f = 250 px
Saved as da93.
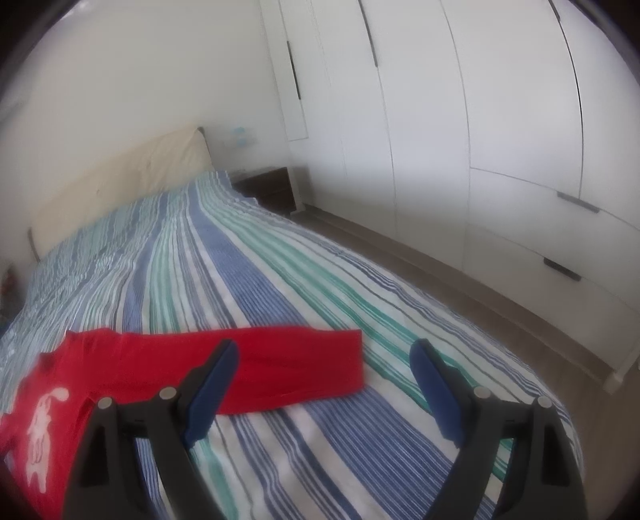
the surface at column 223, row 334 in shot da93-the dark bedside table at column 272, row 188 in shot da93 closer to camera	surface at column 223, row 334 in shot da93
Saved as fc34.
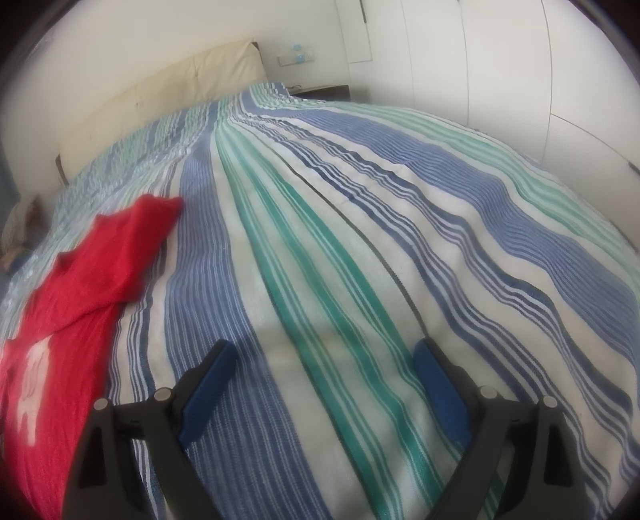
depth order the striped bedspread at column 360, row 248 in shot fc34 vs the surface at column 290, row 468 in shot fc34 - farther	striped bedspread at column 360, row 248 in shot fc34
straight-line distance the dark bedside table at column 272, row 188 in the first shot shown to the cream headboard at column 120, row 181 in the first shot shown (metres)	1.094
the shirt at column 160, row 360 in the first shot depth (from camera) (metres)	0.237
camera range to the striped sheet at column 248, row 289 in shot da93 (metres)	0.320
